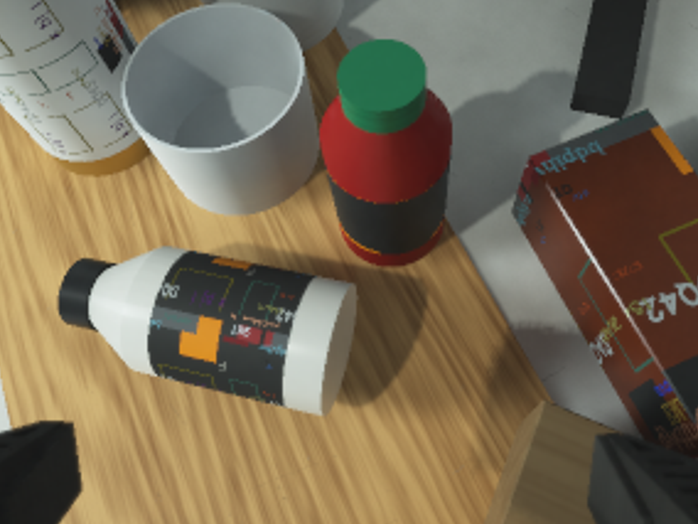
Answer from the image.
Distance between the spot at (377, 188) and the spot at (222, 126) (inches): 5.4
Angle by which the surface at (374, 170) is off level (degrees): 60
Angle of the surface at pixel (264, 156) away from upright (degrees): 1
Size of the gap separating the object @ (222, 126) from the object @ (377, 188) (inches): 0.9
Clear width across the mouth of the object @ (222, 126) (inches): 3.1
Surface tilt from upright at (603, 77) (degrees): 90
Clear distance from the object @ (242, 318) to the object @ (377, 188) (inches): 0.9
